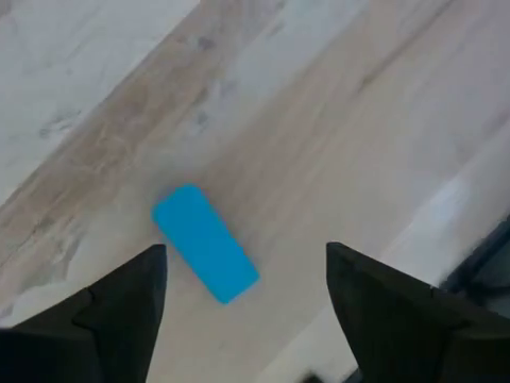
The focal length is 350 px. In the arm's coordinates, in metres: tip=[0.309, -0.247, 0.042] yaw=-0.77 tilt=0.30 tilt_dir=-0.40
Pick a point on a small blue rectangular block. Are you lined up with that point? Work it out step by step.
Small blue rectangular block: at (186, 218)
Spot straight below the gripper: (206, 213)
Error right in the image ≈ -0.009 m
Error up in the image ≈ -0.001 m
Image right, in the arm's axes = (cos(yaw), sin(yaw)) = (cos(-0.77), sin(-0.77)) = (0.718, -0.696)
Image up, in the arm's axes = (-sin(yaw), cos(yaw)) = (0.696, 0.718)
Move = error right * image right + error up * image up = -0.009 * (0.718, -0.696) + (-0.001) * (0.696, 0.718) = (-0.007, 0.006) m
Goal = tip + move = (0.309, -0.247) + (-0.007, 0.006) = (0.302, -0.241) m
Distance to move = sqrt((-0.007)^2 + 0.006^2) = 0.009 m
Lined up (within 0.02 m)? 0.009 < 0.02, so yes
